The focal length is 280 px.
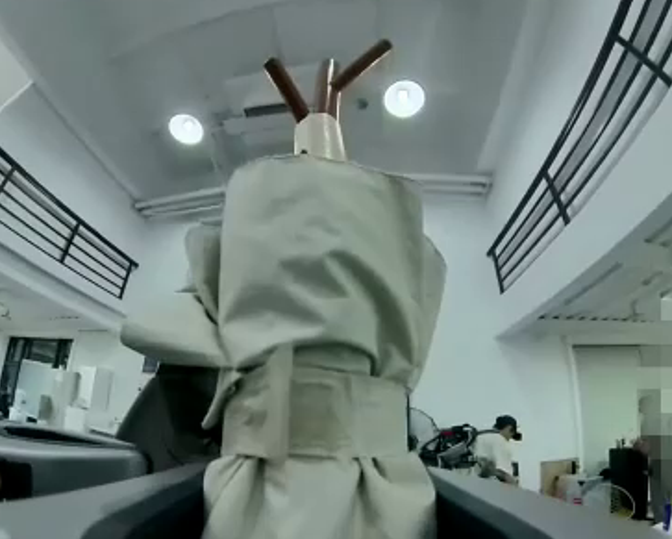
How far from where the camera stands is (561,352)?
9.944ft

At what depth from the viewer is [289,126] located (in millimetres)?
4035

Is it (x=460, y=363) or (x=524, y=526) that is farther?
(x=460, y=363)

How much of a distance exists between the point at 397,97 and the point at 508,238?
2.260m

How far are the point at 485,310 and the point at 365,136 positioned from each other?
3.141m

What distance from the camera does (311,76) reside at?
346.1 cm

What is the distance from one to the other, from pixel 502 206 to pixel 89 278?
6013 millimetres

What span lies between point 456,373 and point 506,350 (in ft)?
2.398

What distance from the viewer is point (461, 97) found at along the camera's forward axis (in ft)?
11.791

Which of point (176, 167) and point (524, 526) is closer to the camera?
point (524, 526)

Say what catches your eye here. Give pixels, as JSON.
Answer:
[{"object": "folded umbrella", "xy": [319, 408]}]

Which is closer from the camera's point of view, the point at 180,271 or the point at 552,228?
the point at 552,228

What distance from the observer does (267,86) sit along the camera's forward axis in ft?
11.706

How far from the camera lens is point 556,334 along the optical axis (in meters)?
3.146

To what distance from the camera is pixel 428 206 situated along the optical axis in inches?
172.33

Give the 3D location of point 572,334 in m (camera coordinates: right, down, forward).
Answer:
(3.247, 0.713, 3.131)

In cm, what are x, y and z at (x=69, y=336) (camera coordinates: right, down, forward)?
(-482.7, 94.2, 375.8)

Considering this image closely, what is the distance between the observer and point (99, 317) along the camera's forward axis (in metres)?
3.452
